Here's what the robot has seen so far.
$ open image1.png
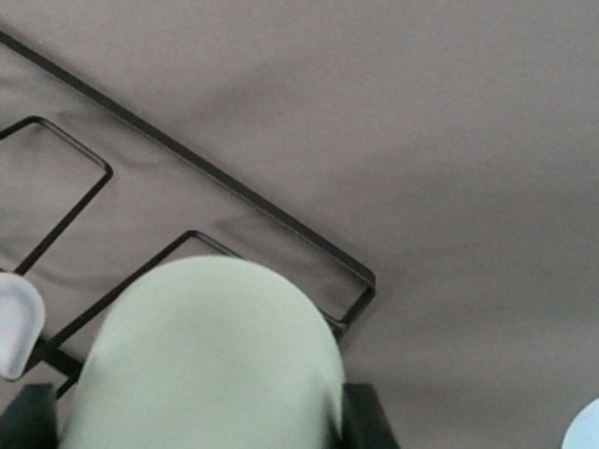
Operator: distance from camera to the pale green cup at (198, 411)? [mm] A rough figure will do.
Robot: I'd estimate 130 mm.
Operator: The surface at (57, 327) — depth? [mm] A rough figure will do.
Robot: Looks like 338 mm.
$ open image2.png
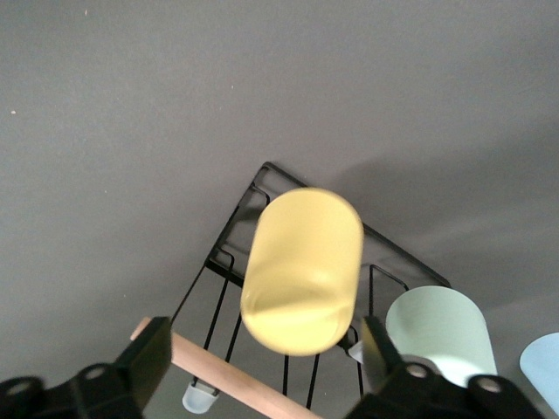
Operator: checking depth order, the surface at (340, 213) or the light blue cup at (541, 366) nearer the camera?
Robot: The surface at (340, 213) is nearer the lens.
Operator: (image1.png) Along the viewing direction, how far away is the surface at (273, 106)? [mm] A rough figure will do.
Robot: Approximately 295 mm.
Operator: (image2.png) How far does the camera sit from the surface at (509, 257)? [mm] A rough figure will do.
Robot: That's 327 mm.
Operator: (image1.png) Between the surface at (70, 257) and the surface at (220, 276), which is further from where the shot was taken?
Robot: The more distant is the surface at (70, 257).
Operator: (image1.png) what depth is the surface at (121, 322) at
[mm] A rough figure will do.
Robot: I'd estimate 168 mm.
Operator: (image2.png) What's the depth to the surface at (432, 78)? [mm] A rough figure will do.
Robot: Approximately 274 mm.
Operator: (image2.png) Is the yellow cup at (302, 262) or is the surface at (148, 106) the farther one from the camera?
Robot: The surface at (148, 106) is more distant.
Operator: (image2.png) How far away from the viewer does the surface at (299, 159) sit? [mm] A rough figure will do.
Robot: 314 mm.
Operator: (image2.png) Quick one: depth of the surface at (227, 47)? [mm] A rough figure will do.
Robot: The surface at (227, 47) sits about 282 mm away.
